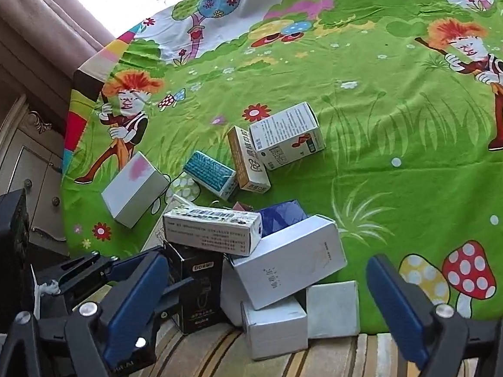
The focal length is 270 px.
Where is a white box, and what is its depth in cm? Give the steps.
Location: (296, 257)
Endpoints: (242, 283), (338, 235)
Apparent span = sqrt((338 - 242)**2 + (283 - 235)**2) = 107 px
Real span ~ 8.1 cm
Depth = focal length * real span / apparent span = 270 * 8.1 / 107 = 20.4 cm
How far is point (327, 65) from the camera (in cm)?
34.4
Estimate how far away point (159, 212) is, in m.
0.325
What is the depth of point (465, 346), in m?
0.050
